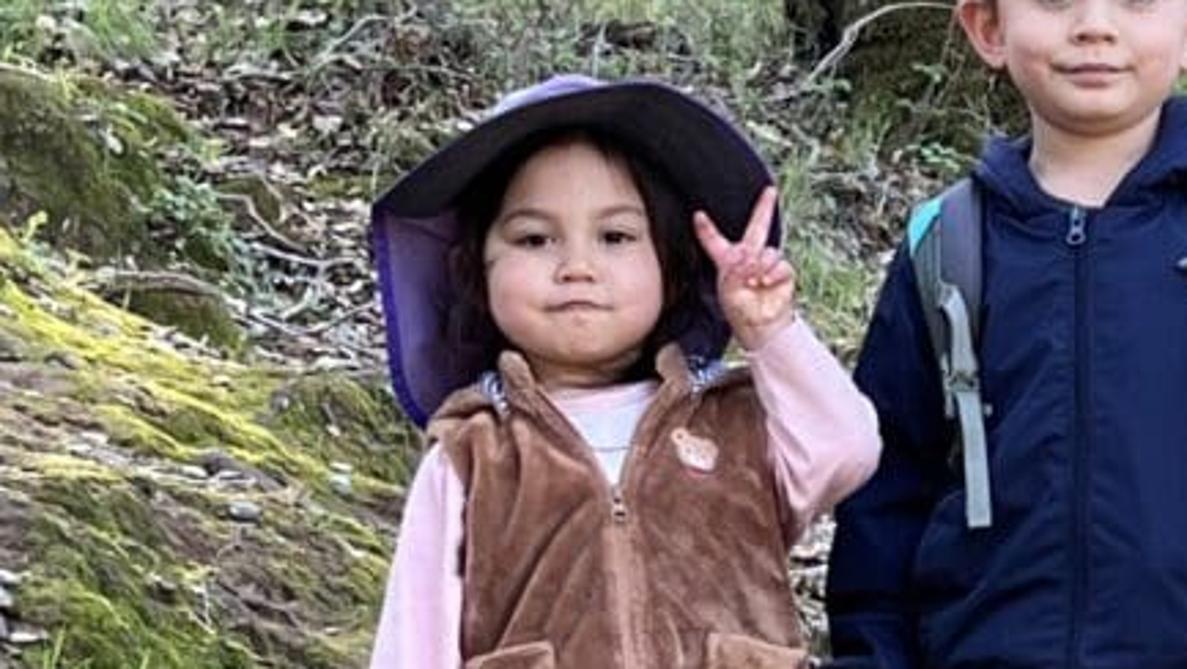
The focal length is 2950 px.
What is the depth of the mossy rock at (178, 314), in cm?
740.2
